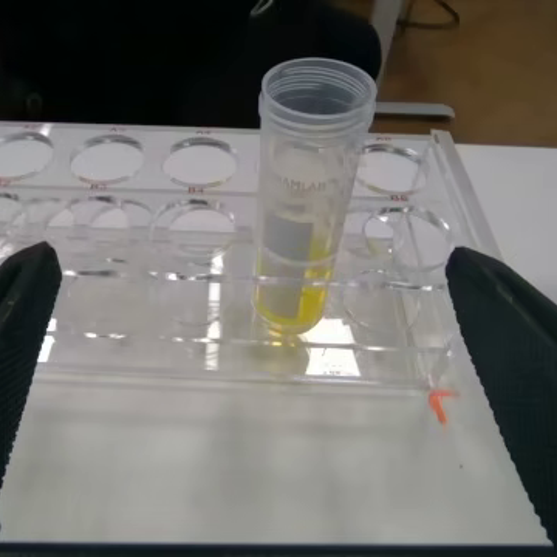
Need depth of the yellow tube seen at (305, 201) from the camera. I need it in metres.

Estimated at 0.156 m.

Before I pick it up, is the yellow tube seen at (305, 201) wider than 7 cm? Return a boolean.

False

